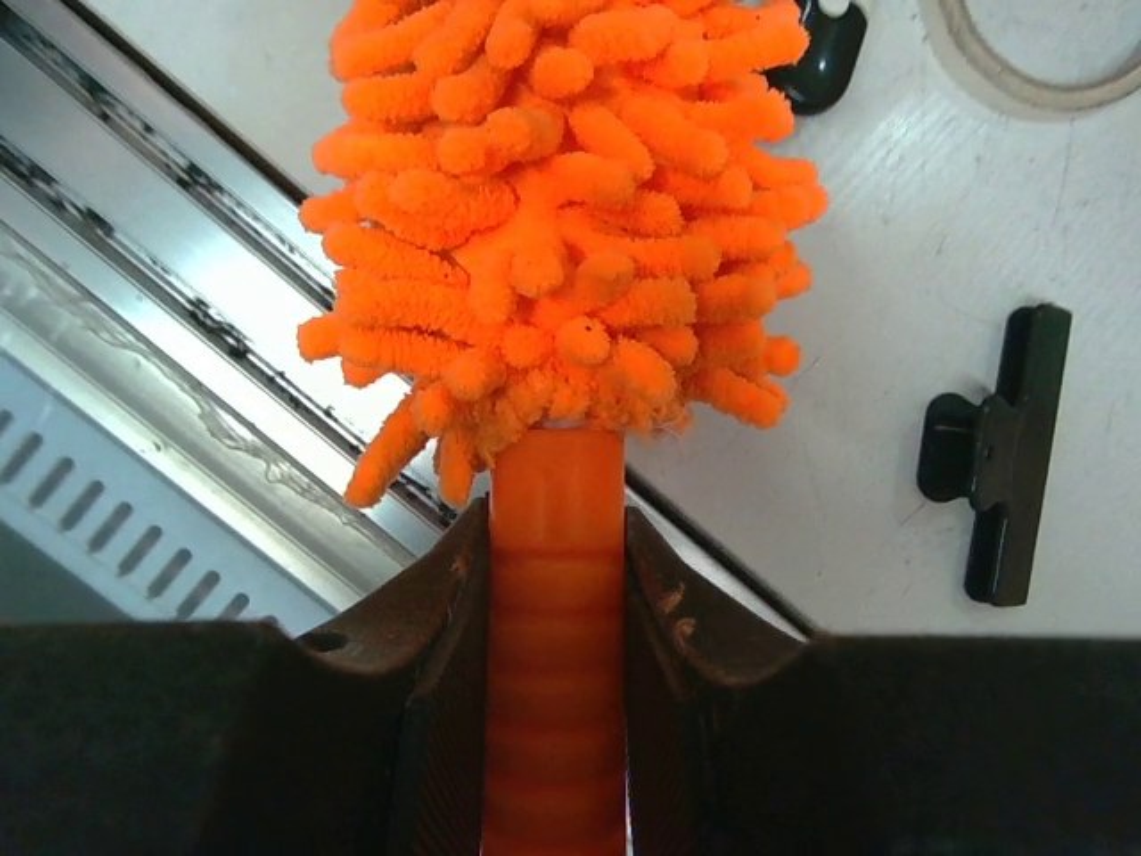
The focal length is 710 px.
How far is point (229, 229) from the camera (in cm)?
21.0
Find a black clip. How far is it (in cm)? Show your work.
Location: (985, 453)
Edges: (922, 439), (1048, 459)
Size in the image = √((1048 − 922)² + (459 − 439)²) = 128 px
True size ≈ 4.2 cm
Distance = focal length × true size / size in the image = 710 × 4.2 / 128 = 23.3 cm
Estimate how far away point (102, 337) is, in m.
0.206
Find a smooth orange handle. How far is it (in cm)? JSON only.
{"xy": [557, 721], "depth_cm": 11.5}
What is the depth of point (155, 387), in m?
0.208
